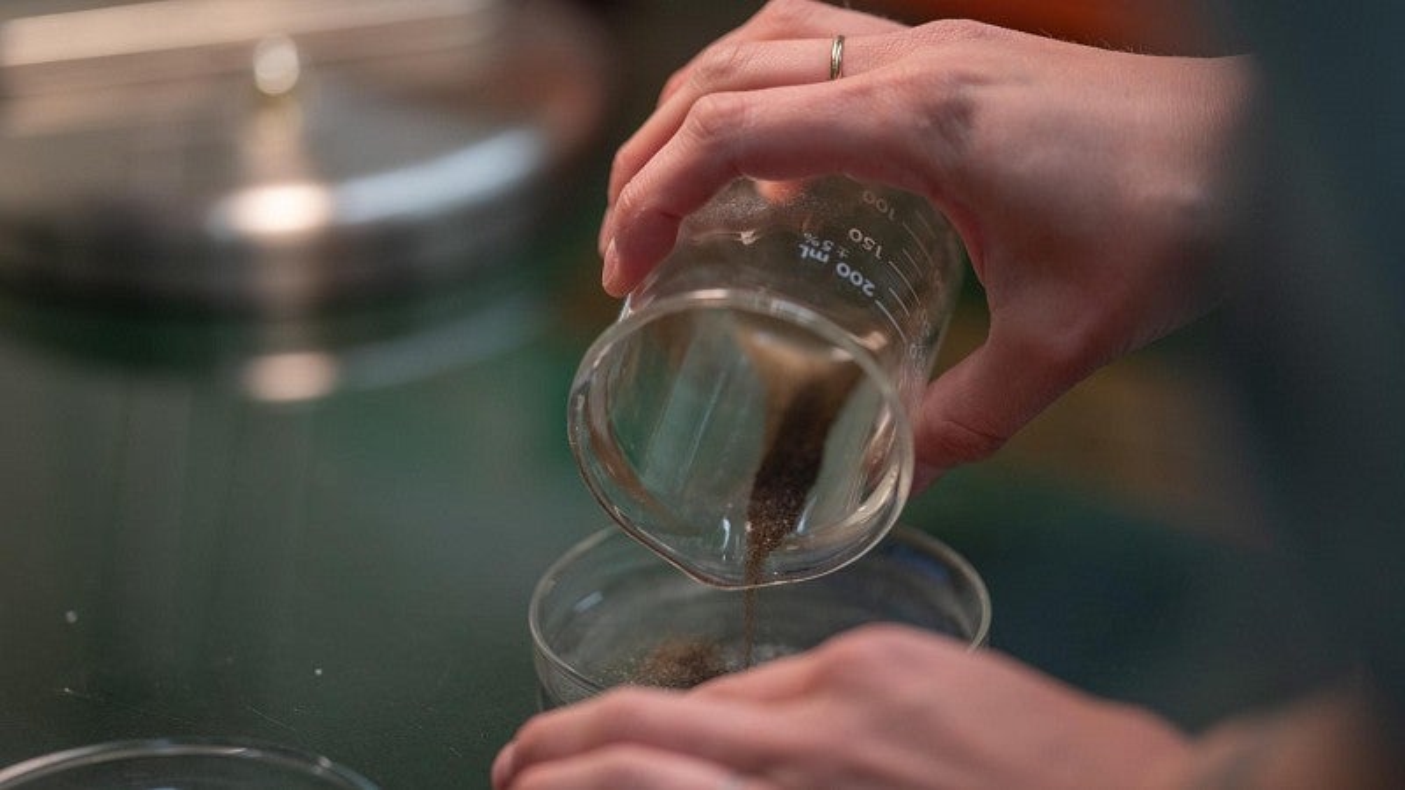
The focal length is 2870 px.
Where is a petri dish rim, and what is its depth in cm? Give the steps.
Pixel: (900, 531)
Opposite edges: (527, 608), (984, 580)
Span in the image = sqrt((984 - 527)^2 + (608 - 580)^2) = 458 px
Actual span ≈ 9.7 cm
Depth = focal length * actual span / span in the image = 2870 * 9.7 / 458 = 60.8 cm
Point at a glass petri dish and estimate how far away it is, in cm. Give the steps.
Pixel: (727, 625)
Opposite edges: (531, 629), (984, 587)
Span in the image = sqrt((984 - 531)^2 + (629 - 587)^2) = 455 px
Actual span ≈ 9.8 cm
Depth = focal length * actual span / span in the image = 2870 * 9.8 / 455 = 61.8 cm
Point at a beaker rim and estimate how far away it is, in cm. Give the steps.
Pixel: (766, 309)
Opposite edges: (576, 369), (914, 464)
Span in the image = sqrt((914 - 576)^2 + (464 - 369)^2) = 351 px
Actual span ≈ 6.4 cm
Depth = focal length * actual span / span in the image = 2870 * 6.4 / 351 = 52.3 cm
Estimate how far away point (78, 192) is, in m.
0.79
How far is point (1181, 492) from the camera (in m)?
0.70
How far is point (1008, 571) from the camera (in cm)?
66.1
